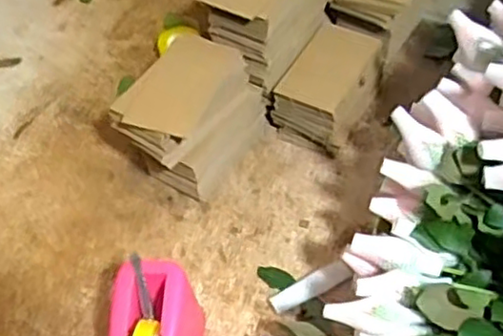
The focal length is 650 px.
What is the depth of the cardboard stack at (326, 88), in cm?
82.4
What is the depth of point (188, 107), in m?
0.71
